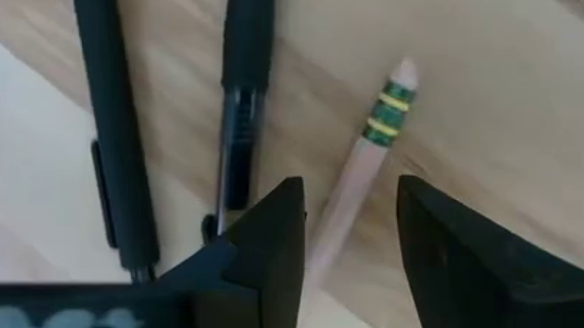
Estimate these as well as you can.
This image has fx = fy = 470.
Tapping the green-banded ferrule on its left edge sends it which way, toward the centre or away from the centre of the image? -> away from the centre
Suppose the image were accidentally flipped left-to-right. On which side of centre would the green-banded ferrule then be, left or right? -> left
